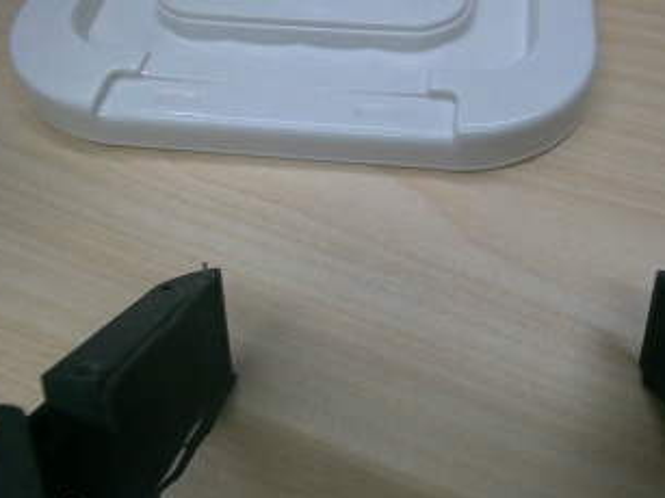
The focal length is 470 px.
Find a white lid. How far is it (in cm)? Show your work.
Location: (427, 83)
Endpoints: (27, 85), (588, 85)
Apparent span = 588 − 27 = 561 px
Real span ≈ 14.7 cm
Distance = focal length × real span ÷ apparent span = 470 × 14.7 ÷ 561 = 12.3 cm
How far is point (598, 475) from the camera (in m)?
0.090
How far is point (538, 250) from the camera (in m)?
0.113
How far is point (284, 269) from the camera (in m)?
0.111
